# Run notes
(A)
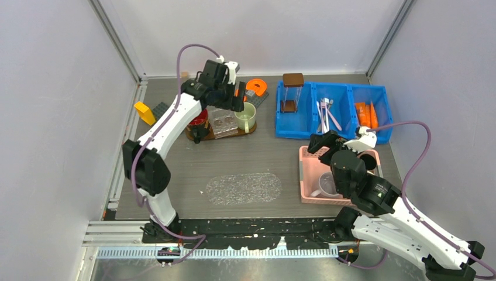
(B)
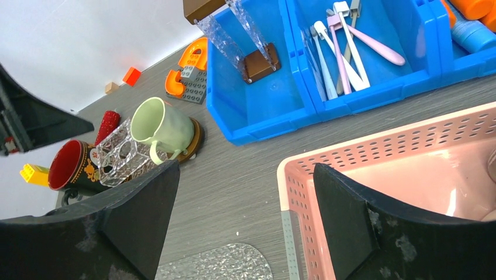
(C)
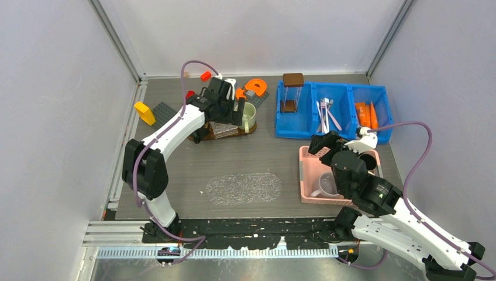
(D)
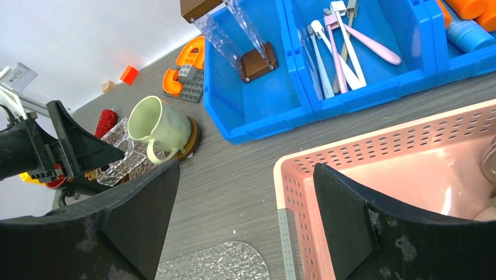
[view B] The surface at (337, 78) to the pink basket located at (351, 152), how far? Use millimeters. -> 163
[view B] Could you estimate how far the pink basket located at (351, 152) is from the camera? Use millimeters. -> 308
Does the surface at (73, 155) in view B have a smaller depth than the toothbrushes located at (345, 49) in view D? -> No
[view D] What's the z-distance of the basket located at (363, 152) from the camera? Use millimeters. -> 315
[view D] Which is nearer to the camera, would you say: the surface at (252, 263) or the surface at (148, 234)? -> surface at (148, 234)
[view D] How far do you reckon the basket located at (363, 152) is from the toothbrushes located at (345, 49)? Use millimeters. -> 198
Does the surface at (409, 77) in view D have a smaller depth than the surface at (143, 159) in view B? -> Yes
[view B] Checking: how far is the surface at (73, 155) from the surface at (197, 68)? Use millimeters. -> 329
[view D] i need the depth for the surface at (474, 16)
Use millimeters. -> 321
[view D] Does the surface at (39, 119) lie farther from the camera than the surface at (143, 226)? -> Yes
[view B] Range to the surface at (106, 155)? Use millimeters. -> 497
